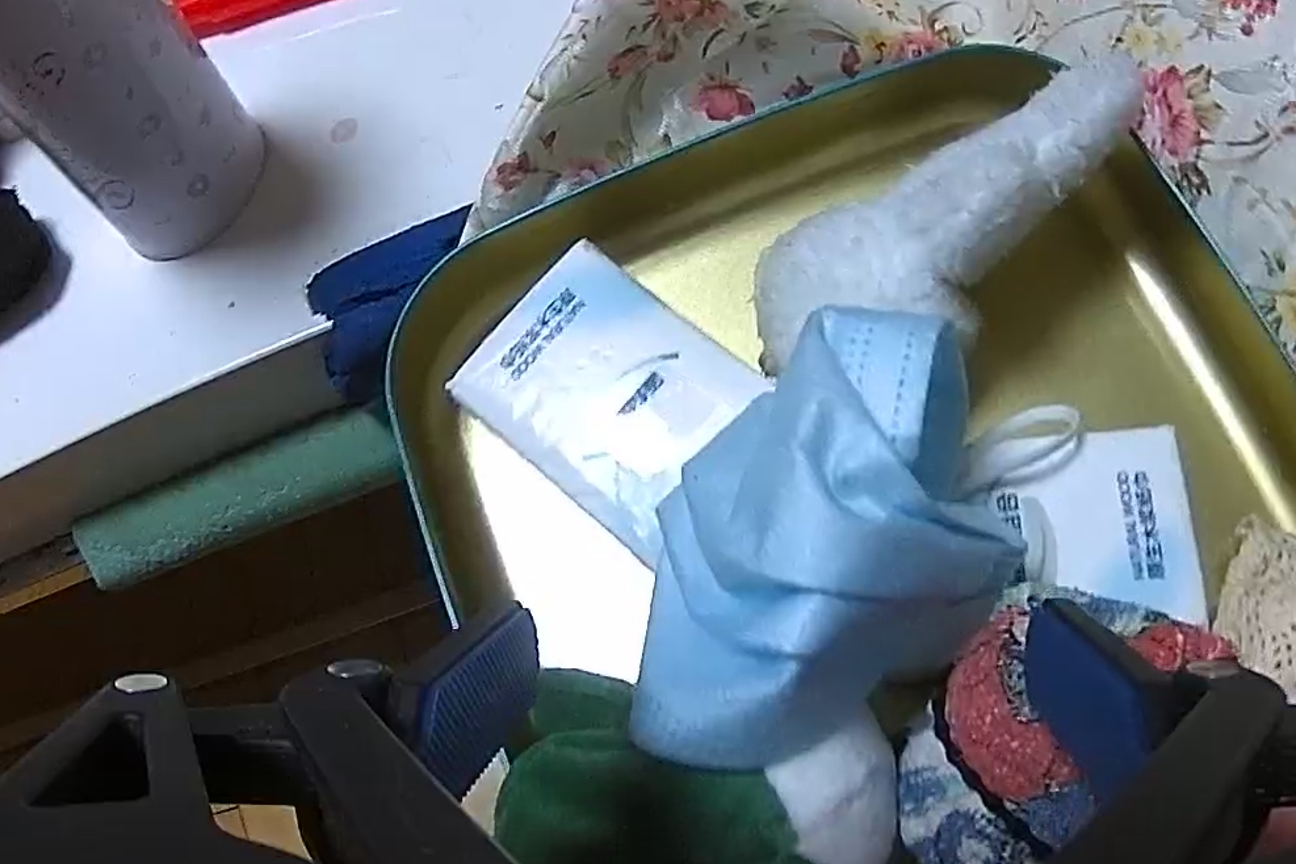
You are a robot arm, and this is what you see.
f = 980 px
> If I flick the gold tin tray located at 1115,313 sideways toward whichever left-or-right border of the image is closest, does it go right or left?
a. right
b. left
a. right
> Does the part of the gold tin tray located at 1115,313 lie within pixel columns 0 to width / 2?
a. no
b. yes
a. no
